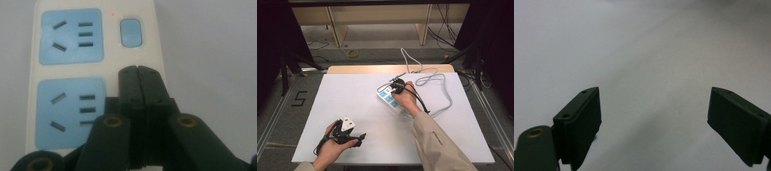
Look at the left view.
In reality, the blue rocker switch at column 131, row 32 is 1.2 centimetres wide.
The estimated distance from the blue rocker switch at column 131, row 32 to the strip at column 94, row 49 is 2.3 centimetres.
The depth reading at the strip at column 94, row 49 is 12.3 centimetres.
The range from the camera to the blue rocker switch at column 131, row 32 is 12.7 centimetres.
